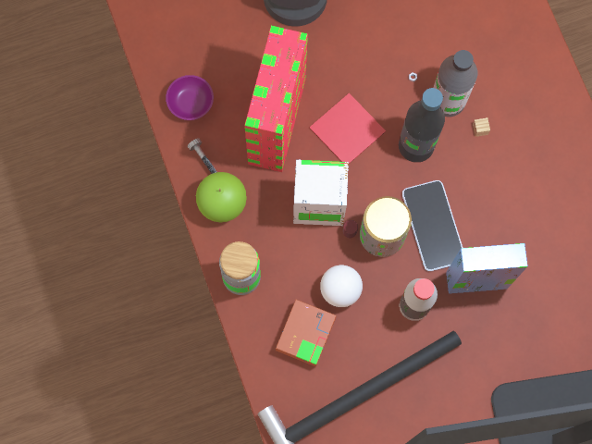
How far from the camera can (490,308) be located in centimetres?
200.0

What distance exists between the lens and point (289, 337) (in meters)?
1.958

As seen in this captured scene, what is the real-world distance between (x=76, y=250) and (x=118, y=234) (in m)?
0.095

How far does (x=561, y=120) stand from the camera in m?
2.079

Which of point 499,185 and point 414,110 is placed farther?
point 499,185

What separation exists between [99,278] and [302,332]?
78.7 centimetres

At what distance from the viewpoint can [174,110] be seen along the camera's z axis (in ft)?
6.758

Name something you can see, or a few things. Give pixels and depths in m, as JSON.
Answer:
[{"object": "bowl", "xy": [190, 97], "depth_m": 2.078}, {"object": "can", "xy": [385, 226], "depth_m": 1.918}]

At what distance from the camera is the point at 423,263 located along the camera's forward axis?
2010mm

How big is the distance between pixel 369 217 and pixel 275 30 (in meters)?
0.320

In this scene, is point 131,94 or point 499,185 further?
point 131,94

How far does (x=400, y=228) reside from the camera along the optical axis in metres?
1.918

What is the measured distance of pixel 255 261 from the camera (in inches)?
74.01

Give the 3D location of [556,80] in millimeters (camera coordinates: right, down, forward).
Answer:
(437, -239, 2097)

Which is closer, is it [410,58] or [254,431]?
[410,58]

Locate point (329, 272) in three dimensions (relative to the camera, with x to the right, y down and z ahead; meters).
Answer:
(0.053, 0.079, 1.957)

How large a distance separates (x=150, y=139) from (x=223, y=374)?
0.534m

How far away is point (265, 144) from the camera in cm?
192.7
